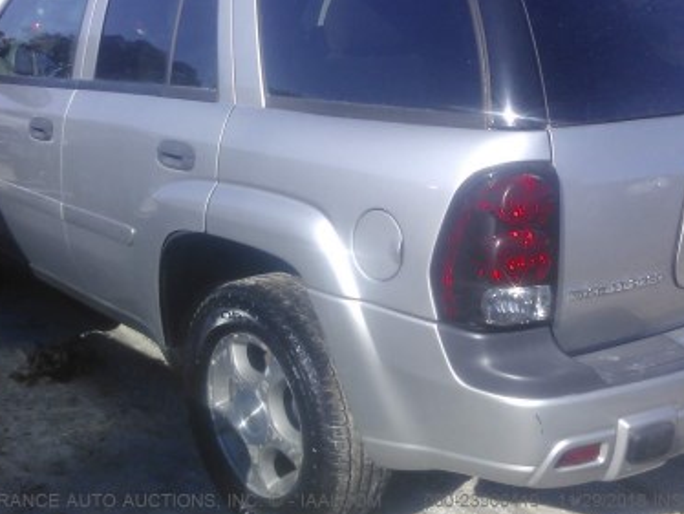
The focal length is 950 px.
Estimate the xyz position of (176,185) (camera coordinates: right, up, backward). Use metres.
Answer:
(-0.53, 0.23, -3.13)

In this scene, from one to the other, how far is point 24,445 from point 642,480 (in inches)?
92.9

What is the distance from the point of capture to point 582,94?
2.36 meters

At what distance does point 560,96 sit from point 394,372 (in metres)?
0.81

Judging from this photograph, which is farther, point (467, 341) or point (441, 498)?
point (441, 498)

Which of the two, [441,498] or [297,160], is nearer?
[297,160]

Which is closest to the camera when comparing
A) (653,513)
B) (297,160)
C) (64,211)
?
(297,160)

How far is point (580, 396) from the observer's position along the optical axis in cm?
224

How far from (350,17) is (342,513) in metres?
1.44

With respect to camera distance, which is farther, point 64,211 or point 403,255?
point 64,211

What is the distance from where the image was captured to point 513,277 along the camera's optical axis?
2.30m

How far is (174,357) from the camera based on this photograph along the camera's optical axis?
3.46 metres

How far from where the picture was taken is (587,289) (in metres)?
2.38

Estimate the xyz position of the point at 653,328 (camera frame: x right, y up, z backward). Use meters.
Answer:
(0.86, -0.20, -2.56)

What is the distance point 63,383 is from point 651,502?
101 inches

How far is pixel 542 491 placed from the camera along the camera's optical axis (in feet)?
11.0

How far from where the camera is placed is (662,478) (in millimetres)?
3412

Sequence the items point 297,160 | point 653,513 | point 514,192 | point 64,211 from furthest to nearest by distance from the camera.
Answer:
point 64,211, point 653,513, point 297,160, point 514,192

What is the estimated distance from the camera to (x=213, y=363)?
10.3 feet

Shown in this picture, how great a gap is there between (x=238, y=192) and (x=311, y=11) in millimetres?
587

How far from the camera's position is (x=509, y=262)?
7.50 feet

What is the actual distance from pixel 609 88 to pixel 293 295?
106 centimetres

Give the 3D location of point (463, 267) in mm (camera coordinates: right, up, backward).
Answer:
(296, -27, -2289)
